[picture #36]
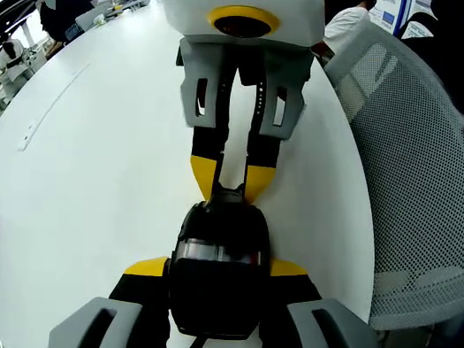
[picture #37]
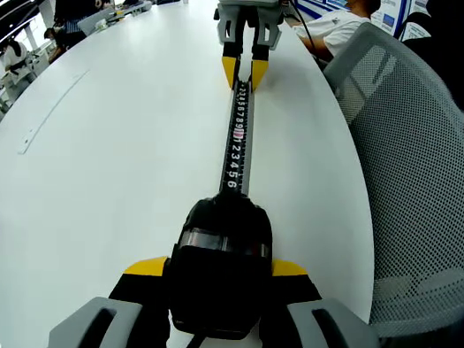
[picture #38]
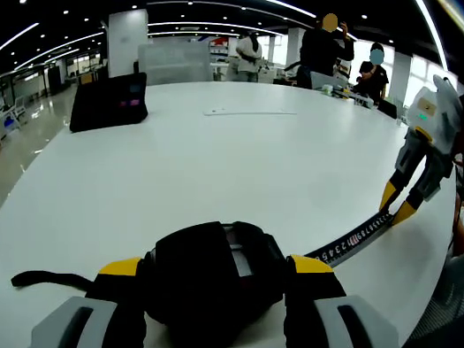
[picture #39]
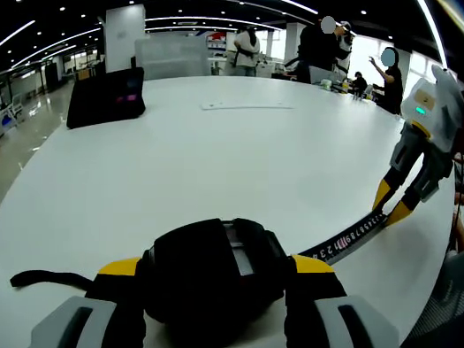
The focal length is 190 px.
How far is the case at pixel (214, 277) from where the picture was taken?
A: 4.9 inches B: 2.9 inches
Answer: B: 2.9 inches
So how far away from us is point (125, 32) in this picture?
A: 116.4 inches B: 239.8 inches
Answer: A: 116.4 inches
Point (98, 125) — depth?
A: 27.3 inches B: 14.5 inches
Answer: B: 14.5 inches
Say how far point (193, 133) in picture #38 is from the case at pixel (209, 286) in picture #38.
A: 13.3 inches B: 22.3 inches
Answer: A: 13.3 inches
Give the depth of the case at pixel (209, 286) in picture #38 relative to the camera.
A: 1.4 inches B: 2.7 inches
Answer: B: 2.7 inches
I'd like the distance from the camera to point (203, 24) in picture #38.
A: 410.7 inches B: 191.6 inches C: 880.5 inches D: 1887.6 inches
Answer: B: 191.6 inches
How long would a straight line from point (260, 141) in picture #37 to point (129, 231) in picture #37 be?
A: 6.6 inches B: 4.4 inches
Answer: A: 6.6 inches
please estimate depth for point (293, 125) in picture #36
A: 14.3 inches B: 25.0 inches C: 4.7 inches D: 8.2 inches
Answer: C: 4.7 inches
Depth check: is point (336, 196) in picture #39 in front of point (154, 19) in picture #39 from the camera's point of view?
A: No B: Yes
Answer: B: Yes
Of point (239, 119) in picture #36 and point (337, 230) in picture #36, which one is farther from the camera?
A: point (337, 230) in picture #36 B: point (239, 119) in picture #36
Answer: B: point (239, 119) in picture #36
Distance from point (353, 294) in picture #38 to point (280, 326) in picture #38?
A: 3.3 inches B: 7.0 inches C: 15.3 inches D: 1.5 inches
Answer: A: 3.3 inches
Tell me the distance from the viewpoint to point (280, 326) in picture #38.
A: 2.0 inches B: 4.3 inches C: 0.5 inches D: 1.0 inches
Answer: B: 4.3 inches
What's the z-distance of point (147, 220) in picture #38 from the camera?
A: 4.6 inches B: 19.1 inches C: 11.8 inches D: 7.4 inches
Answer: D: 7.4 inches
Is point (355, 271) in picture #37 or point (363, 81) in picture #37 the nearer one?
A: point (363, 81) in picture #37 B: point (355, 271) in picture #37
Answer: B: point (355, 271) in picture #37
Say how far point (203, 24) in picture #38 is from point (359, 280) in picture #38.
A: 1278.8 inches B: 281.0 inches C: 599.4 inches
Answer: B: 281.0 inches
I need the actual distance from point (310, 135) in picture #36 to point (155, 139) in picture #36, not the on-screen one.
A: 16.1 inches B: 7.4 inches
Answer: B: 7.4 inches
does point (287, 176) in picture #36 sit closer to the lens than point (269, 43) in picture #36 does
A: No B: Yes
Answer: A: No
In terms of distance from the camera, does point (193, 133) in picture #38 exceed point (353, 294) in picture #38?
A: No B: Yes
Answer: B: Yes
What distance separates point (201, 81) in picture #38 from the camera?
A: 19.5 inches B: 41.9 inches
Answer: B: 41.9 inches
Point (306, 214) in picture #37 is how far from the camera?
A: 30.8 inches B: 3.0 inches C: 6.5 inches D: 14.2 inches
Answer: C: 6.5 inches
